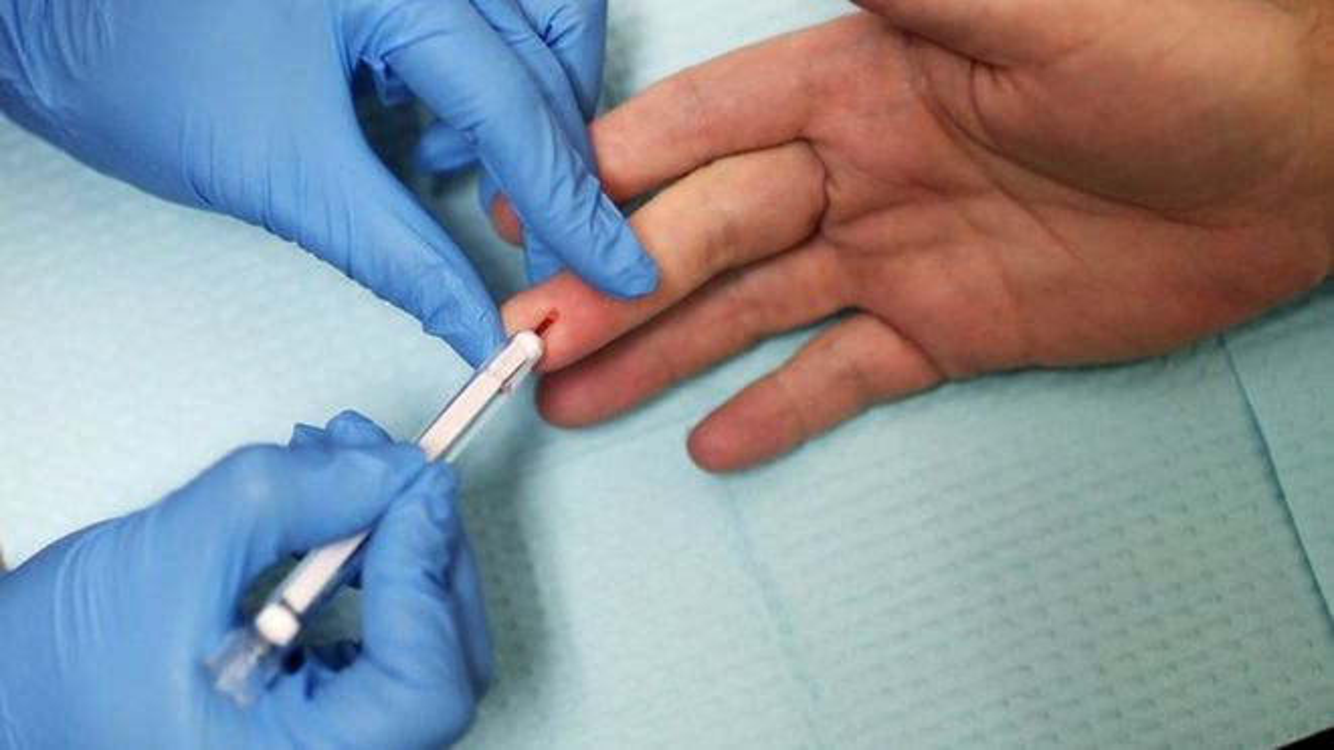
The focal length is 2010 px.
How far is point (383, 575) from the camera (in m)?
0.42
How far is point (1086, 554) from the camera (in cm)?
49.9
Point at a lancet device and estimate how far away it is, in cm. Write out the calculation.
Position in the image: (344, 556)
Opposite edges: (219, 690), (550, 318)
Apparent size = √((550 - 219)² + (690 - 318)²) = 498 px
True size ≈ 10.2 cm
Distance = focal length × true size / apparent size = 2010 × 10.2 / 498 = 41.2 cm
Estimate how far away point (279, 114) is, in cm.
45.0
